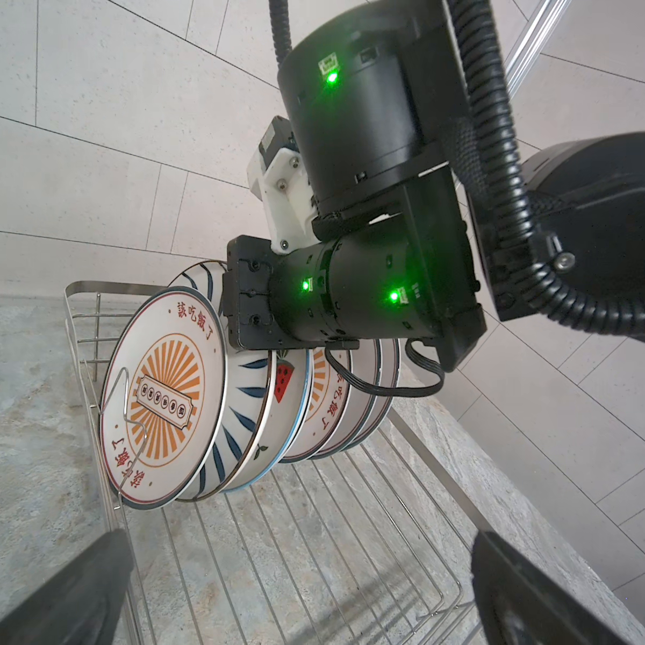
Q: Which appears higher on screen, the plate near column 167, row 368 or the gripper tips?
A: In the image, the plate near column 167, row 368 appears higher than the gripper tips.
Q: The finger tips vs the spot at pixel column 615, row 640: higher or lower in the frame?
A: The finger tips are higher in the frame.
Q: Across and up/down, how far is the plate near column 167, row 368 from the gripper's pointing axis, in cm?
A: It's 11.7 cm left and 8.0 cm down in the gripper's frame.
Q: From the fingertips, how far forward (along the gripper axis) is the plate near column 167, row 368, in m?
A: Something like 0.228 m.
